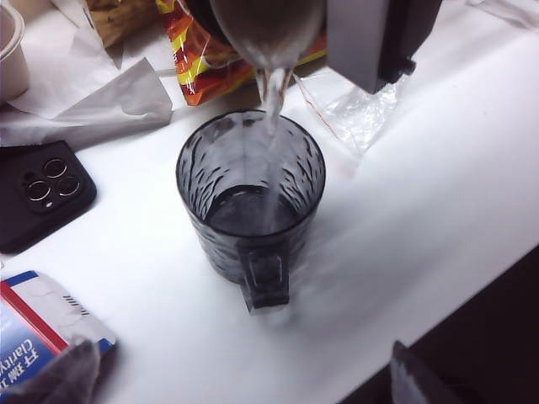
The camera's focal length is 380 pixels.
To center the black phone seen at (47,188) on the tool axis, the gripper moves 15.8 cm left and 4.7 cm down.
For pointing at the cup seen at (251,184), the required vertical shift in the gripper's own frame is down.
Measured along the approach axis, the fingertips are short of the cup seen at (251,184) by 18.4 cm.
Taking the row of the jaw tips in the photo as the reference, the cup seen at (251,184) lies above it.
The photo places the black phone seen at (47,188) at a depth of 27.8 cm.
